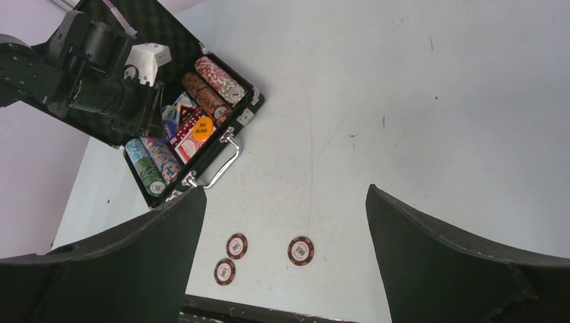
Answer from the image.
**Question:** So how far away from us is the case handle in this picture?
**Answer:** Looks like 51.9cm.

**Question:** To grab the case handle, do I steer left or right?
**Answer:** Confirmed: left.

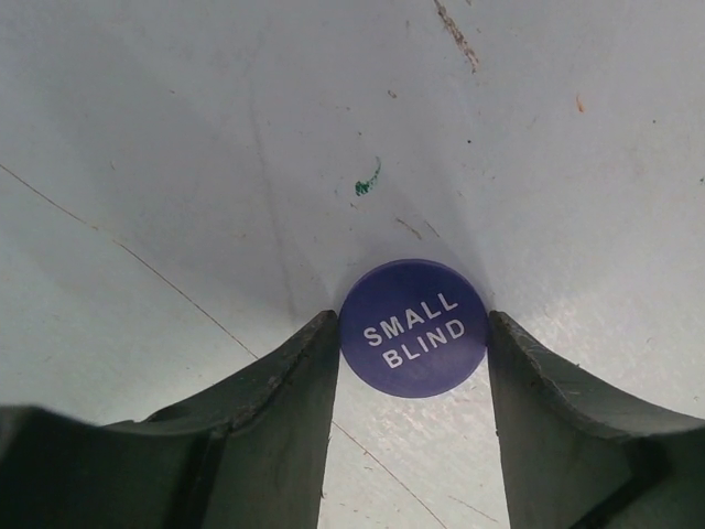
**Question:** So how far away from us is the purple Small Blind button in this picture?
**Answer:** Looks like 14.7cm.

